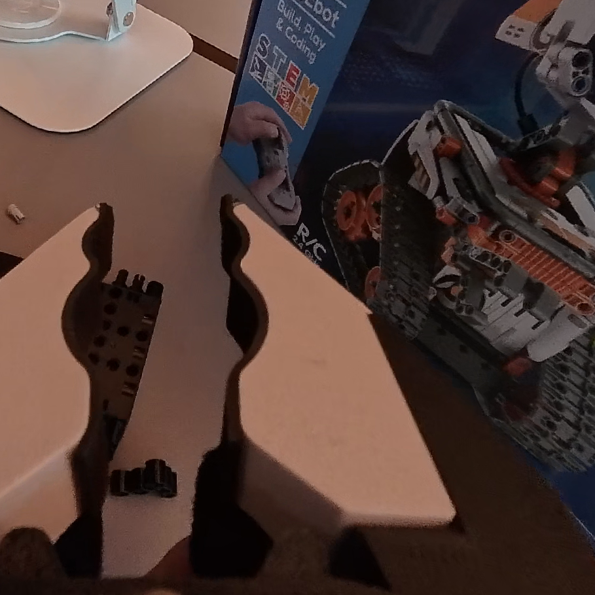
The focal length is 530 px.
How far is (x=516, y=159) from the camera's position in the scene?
0.620ft

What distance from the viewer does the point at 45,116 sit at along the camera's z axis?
0.28m

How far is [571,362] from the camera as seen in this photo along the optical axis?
20.7 centimetres

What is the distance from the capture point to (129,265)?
25.2 centimetres

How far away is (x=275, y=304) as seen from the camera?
99mm

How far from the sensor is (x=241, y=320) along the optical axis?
0.11m

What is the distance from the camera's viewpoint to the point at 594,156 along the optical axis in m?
0.17

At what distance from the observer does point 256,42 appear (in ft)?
0.84

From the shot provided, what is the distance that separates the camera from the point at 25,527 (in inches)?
2.42
